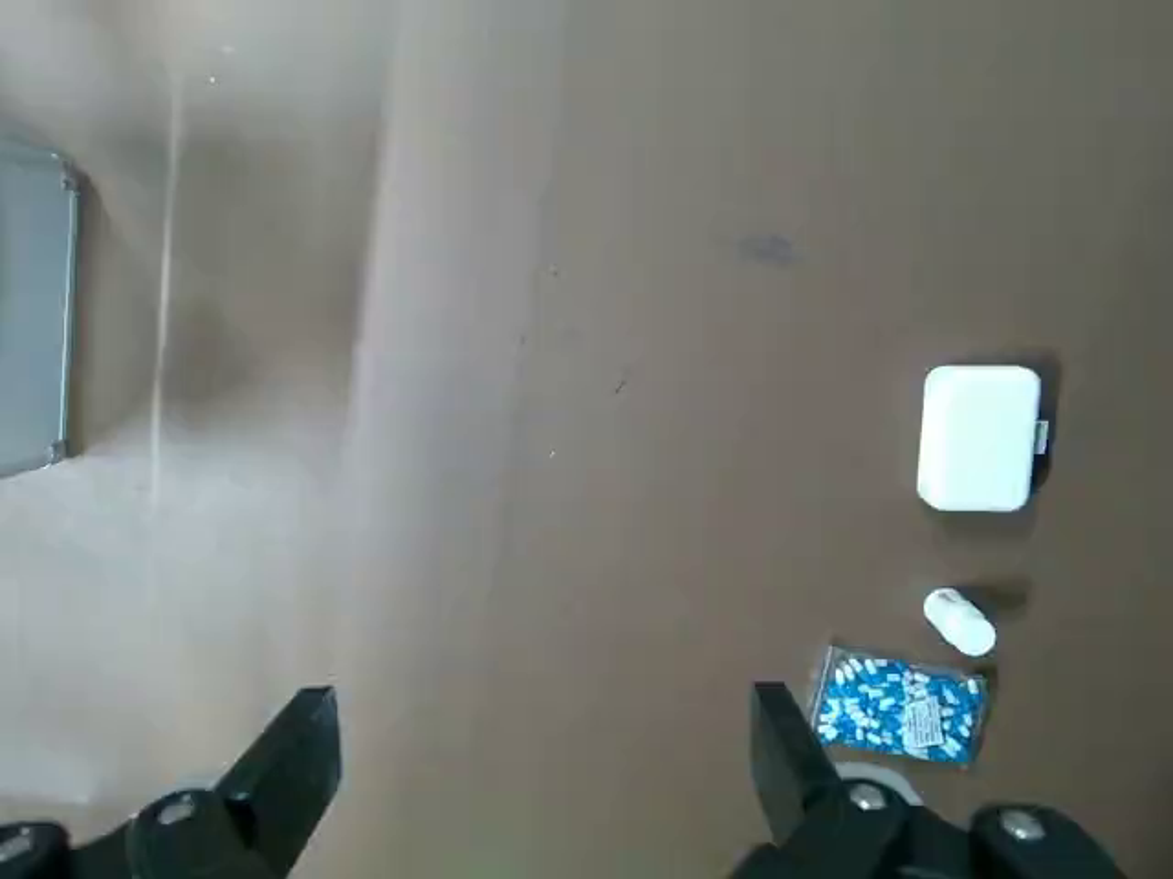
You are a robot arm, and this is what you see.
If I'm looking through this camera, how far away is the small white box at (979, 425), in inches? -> roughly 20.3 inches
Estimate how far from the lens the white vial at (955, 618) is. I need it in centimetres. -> roughly 53.7 centimetres
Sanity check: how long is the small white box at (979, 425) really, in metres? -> roughly 0.107 metres
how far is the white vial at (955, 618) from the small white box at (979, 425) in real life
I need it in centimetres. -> roughly 14.8 centimetres
